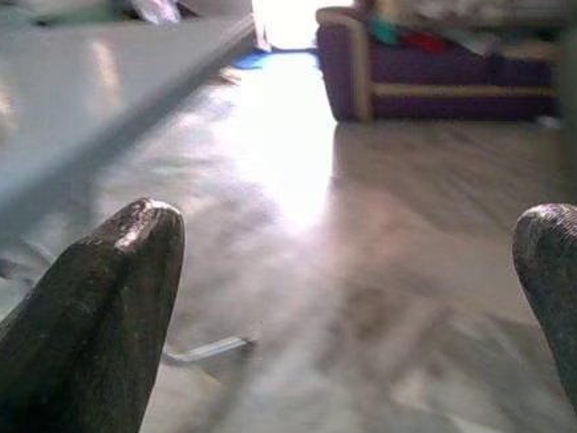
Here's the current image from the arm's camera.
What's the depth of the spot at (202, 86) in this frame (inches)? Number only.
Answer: 26.9
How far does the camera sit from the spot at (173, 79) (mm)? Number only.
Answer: 621
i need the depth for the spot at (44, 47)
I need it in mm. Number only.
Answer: 871
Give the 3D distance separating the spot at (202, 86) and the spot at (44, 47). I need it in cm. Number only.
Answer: 35.9
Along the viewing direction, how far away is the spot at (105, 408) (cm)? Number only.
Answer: 6.9
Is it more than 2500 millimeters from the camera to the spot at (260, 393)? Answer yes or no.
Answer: No.
